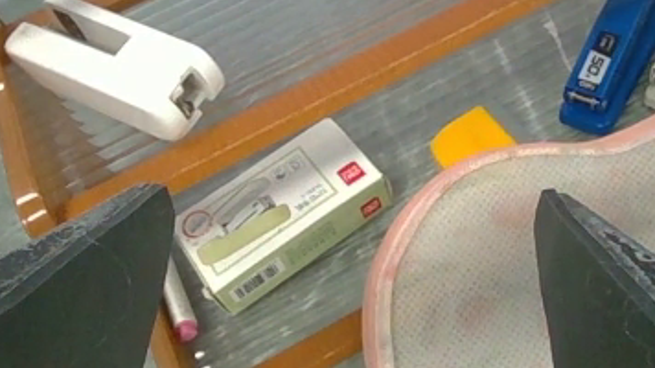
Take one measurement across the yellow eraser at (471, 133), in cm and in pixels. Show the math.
Physical size ≈ 4.1 cm
Edges: (430, 147), (497, 125)
Apparent size = √((497 − 430)² + (147 − 125)²) = 71 px
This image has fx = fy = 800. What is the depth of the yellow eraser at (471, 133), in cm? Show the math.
Distance = focal length × physical size / apparent size = 800 × 4.1 / 71 = 46.2 cm
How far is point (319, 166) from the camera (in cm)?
45.3
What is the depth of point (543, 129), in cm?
50.2
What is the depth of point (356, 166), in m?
0.450
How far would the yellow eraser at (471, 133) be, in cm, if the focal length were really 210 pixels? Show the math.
Distance = focal length × physical size / apparent size = 210 × 4.1 / 71 = 12.1 cm
